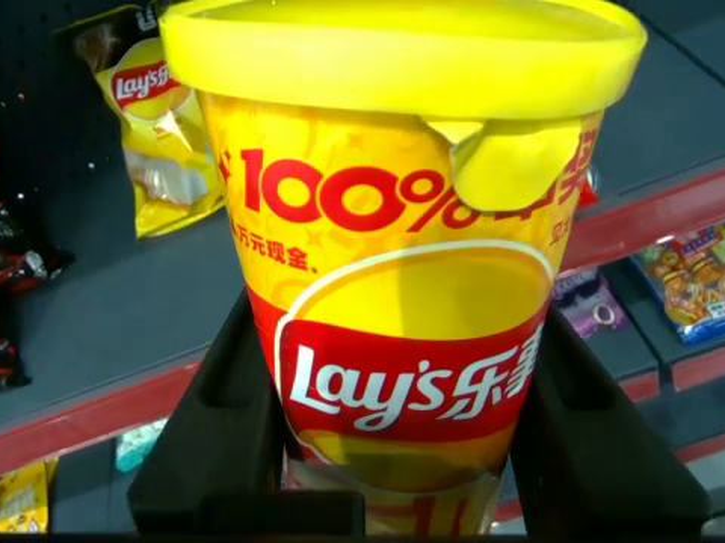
In camera coordinates, point (660, 346) has a depth of 691mm.
Measured point to point, point (35, 147) and point (345, 299) are 631mm apart.
The straight-line distance between point (695, 172) and point (503, 415) is 351mm.
From the viewpoint of this photo, point (503, 415) is 81mm away.
Point (660, 346) and point (14, 457) sit about 779mm from each other.
Out of point (14, 457) and point (517, 288), the one further from the camera is point (14, 457).
In camera coordinates, point (345, 299) has a depth of 66mm.
The range from the camera to point (35, 147) is 554mm.
